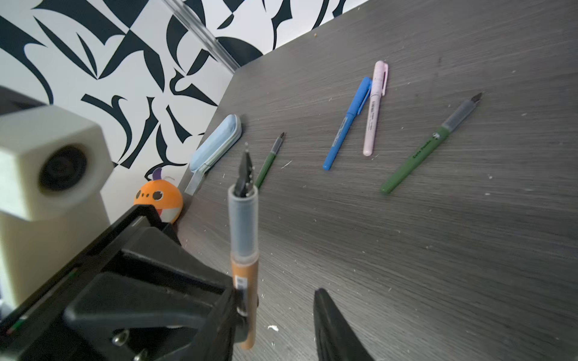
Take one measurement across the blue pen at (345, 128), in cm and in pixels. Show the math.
True size ~ 13.7 cm
Opposite edges: (326, 170), (370, 78)
Size in pixels = sqrt((370 - 326)**2 + (170 - 78)**2) = 102 px
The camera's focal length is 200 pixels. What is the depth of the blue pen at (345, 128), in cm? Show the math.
Distance = focal length * true size / size in pixels = 200 * 13.7 / 102 = 26.9 cm
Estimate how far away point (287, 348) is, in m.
0.218
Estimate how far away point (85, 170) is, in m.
0.088
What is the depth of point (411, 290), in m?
0.170
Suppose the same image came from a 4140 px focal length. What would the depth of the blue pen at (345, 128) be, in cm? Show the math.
Distance = focal length * true size / size in pixels = 4140 * 13.7 / 102 = 556.1 cm
